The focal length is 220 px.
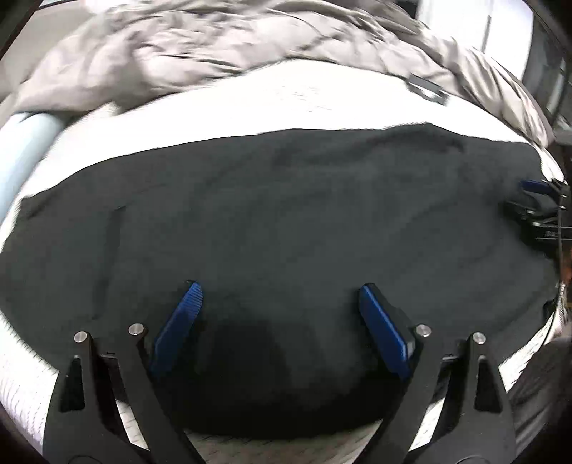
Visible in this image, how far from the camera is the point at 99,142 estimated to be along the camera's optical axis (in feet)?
0.906

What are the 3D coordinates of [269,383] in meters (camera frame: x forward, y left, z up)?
(0.095, 0.006, -0.082)

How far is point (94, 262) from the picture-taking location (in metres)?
0.127

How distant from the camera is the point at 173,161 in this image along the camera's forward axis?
0.188 metres

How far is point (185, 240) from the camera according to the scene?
13.7 cm

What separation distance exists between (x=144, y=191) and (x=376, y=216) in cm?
18.8

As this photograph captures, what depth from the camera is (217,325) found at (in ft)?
0.368

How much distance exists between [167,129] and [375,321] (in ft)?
1.071

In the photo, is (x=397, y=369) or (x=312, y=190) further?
(x=312, y=190)

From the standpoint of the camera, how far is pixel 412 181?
0.160 metres

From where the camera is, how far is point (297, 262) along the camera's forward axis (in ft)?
0.413

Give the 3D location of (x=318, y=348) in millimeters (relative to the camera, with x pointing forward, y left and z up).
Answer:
(105, -21, -65)

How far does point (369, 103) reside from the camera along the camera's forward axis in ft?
0.990

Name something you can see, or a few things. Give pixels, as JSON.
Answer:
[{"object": "white mattress", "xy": [293, 96]}]

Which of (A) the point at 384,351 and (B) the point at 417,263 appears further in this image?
(B) the point at 417,263

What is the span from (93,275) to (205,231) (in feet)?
0.325

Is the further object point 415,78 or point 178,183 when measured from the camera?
point 415,78

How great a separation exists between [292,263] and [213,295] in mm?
48
